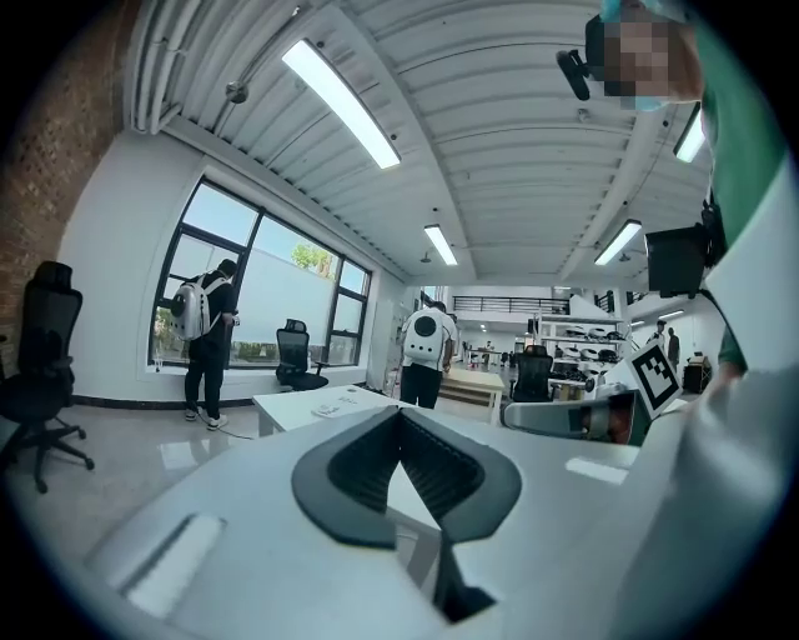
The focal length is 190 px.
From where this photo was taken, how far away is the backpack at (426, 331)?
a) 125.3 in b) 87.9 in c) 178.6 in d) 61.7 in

d) 61.7 in

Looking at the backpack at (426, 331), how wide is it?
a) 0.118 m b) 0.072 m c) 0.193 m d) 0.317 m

d) 0.317 m

